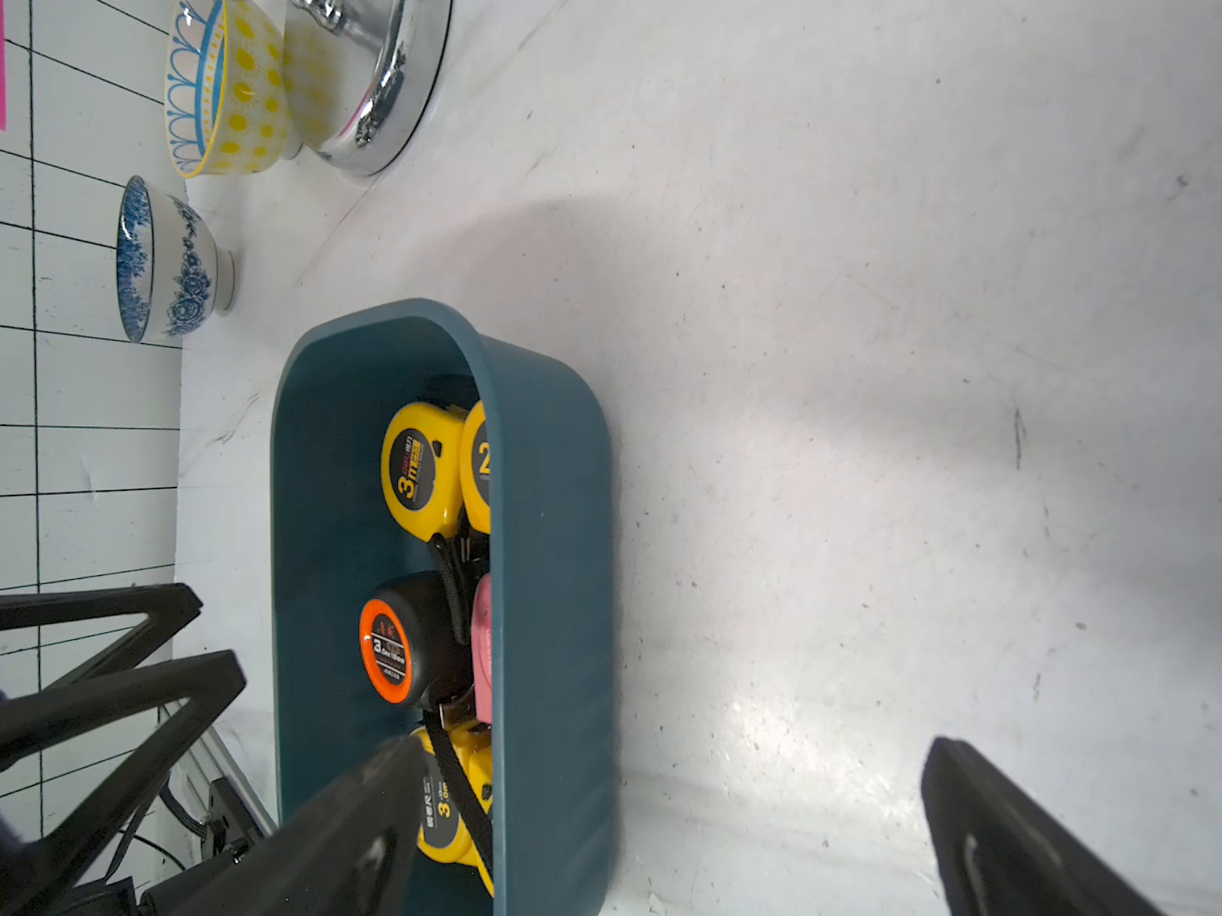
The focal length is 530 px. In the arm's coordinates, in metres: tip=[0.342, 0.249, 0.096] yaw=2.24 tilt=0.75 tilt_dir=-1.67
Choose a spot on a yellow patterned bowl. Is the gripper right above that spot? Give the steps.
Yellow patterned bowl: pixel (233, 134)
Going straight down, the gripper lands at: (821, 654)
Error right in the picture ≈ -0.346 m
Error up in the picture ≈ 0.244 m
Picture right, in the arm's axes = (cos(yaw), sin(yaw)) = (cos(2.24), sin(2.24)) = (-0.620, 0.784)
Picture up, in the arm's axes = (-sin(yaw), cos(yaw)) = (-0.784, -0.620)
Move = error right · picture right + error up · picture up = -0.346 · (-0.620, 0.784) + 0.244 · (-0.784, -0.620) = (0.023, -0.423) m
Goal = tip + move = (0.342, 0.249) + (0.023, -0.423) = (0.365, -0.174) m
Distance to move = √(0.023² + (-0.423)²) = 0.424 m
Lined up (within 0.02 m)? 0.424 ≥ 0.02, so no
